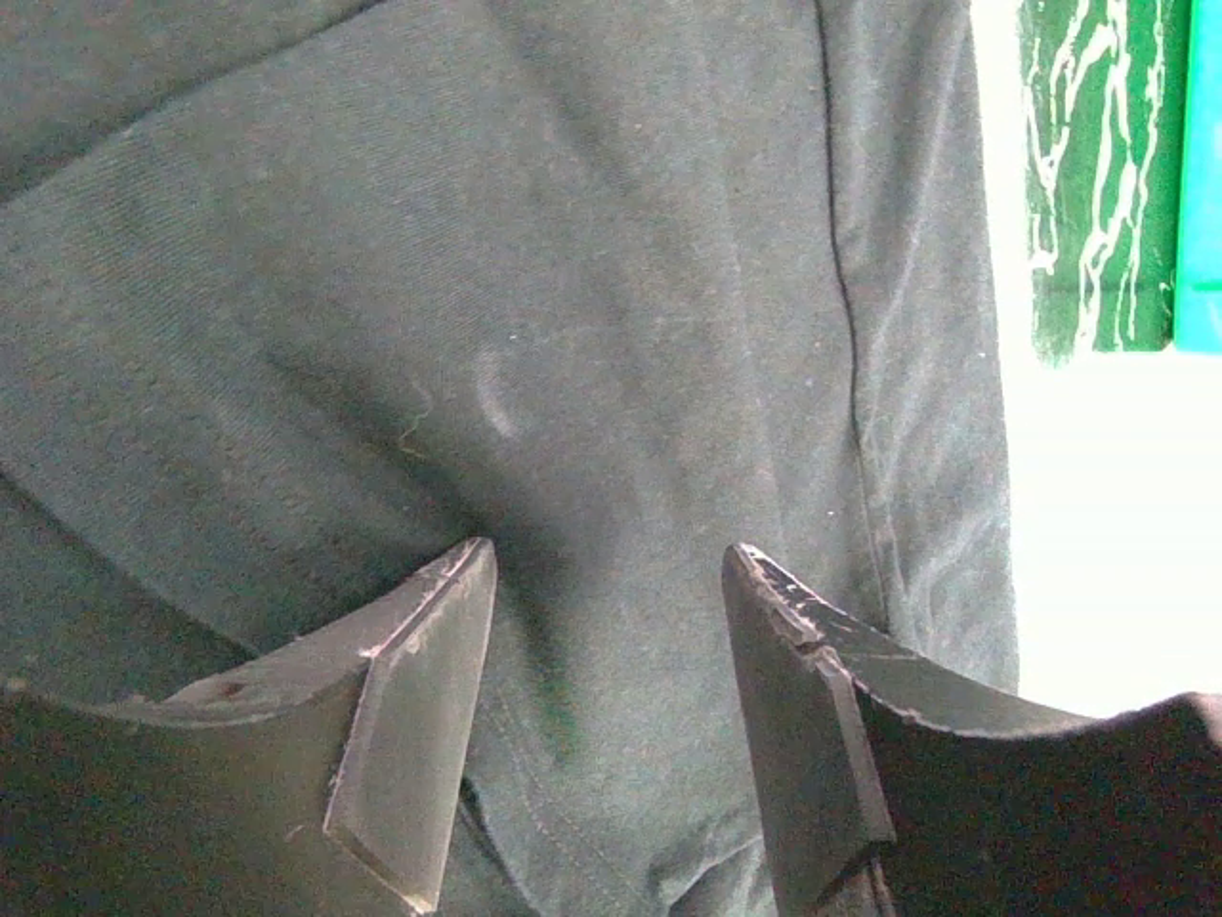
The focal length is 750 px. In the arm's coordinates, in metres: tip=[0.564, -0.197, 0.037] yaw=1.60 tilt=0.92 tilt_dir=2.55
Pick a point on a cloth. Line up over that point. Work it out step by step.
Cloth: at (604, 287)
Where the gripper would land: (555, 542)
Error right in the picture ≈ 0.014 m
Error up in the picture ≈ 0.055 m
Picture right, in the arm's axes = (cos(yaw), sin(yaw)) = (cos(1.60), sin(1.60)) = (-0.029, 1.000)
Picture up, in the arm's axes = (-sin(yaw), cos(yaw)) = (-1.000, -0.029)
Move = error right × picture right + error up × picture up = 0.014 × (-0.029, 1.000) + 0.055 × (-1.000, -0.029) = (-0.055, 0.012) m
Goal = tip + move = (0.564, -0.197) + (-0.055, 0.012) = (0.509, -0.185) m
Distance to move = √((-0.055)² + 0.012²) = 0.056 m
Lined up before moving (within 0.02 m)? 0.056 ≥ 0.02, so no
